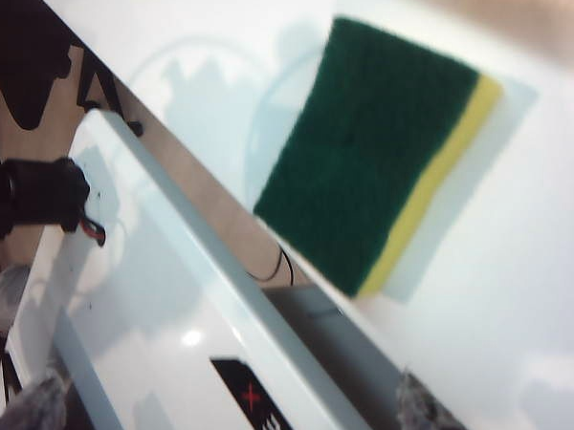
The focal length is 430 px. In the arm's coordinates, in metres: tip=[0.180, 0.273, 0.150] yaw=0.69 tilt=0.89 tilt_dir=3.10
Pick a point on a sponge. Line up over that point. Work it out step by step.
Sponge: at (394, 110)
Where the gripper would land: (450, 298)
Gap right in the picture ≈ -0.012 m
Gap up in the picture ≈ 0.077 m
Picture right, in the arm's axes = (cos(yaw), sin(yaw)) = (cos(0.69), sin(0.69)) = (0.771, 0.637)
Picture up, in the arm's axes = (-sin(yaw), cos(yaw)) = (-0.637, 0.771)
Move = gap right × picture right + gap up × picture up = -0.012 × (0.771, 0.637) + 0.077 × (-0.637, 0.771) = (-0.058, 0.052) m
Target = tip + move = (0.180, 0.273) + (-0.058, 0.052) = (0.122, 0.325) m
Distance to move = √((-0.058)² + 0.052²) = 0.078 m
Lined up before moving (within 0.02 m)? 0.078 ≥ 0.02, so no
